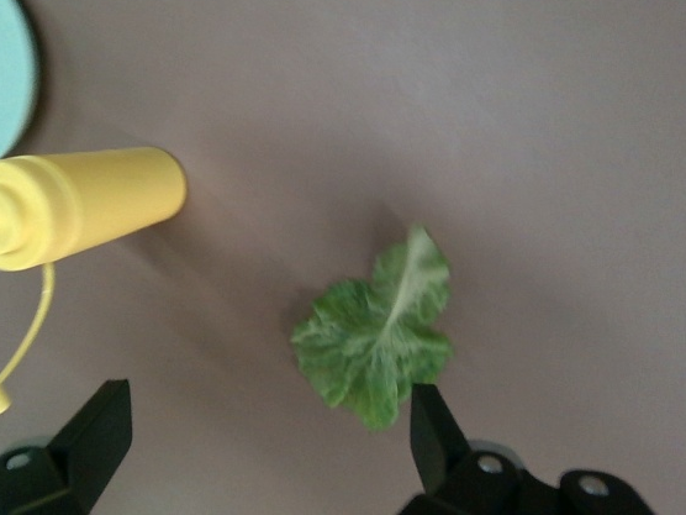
the leaf at pixel (368, 342) distance (gripper tips):
22.0 cm
